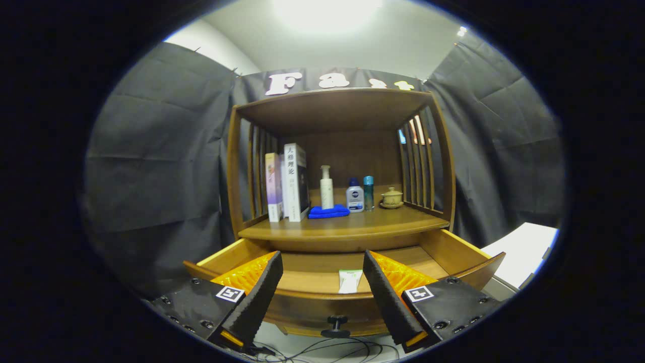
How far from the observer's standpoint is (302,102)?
0.392 metres

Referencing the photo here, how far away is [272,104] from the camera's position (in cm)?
38.5

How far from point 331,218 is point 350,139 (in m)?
0.402

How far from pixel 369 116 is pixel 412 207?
0.406 m

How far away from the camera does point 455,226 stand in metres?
0.901

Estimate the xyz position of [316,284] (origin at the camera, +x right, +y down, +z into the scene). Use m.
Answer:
(-0.022, 0.236, 0.296)

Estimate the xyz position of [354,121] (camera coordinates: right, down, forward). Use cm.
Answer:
(10.3, -28.2, 55.5)

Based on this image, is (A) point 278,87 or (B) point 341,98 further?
(A) point 278,87

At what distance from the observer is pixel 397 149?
66.6cm

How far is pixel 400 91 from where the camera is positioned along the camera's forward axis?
1.075ft

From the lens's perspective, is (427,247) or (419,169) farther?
(419,169)

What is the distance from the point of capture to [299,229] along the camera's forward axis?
402mm

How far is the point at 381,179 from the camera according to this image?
2.221 feet

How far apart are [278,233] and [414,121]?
0.575 meters

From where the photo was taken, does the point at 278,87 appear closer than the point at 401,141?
No

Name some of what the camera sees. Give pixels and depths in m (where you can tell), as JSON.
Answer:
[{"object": "countertop", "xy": [347, 228], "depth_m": 0.392}, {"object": "pulled-open drawer", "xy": [468, 264]}]

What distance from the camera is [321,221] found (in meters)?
0.482

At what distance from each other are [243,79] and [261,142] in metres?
1.261
